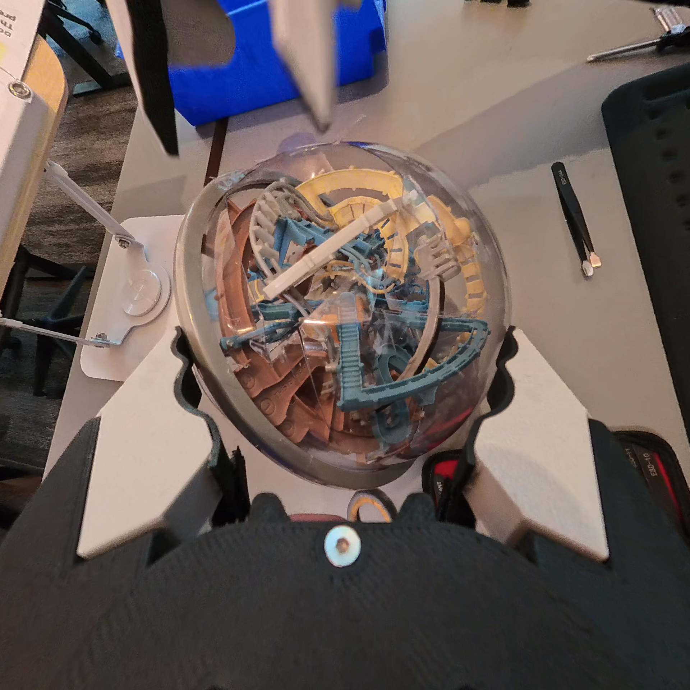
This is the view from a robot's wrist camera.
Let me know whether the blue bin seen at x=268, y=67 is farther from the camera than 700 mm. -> no
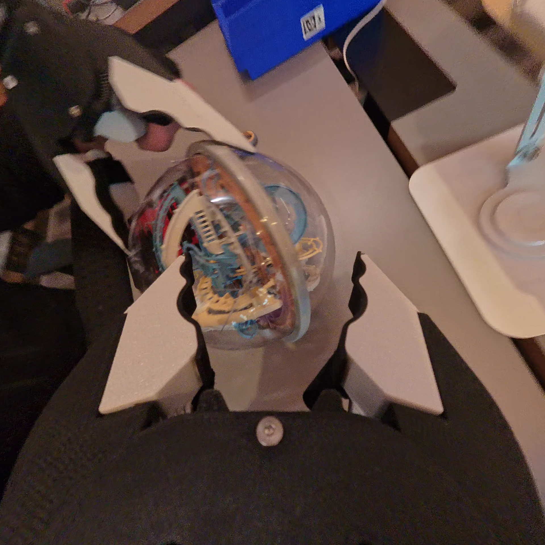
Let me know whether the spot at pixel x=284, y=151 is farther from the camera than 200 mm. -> yes
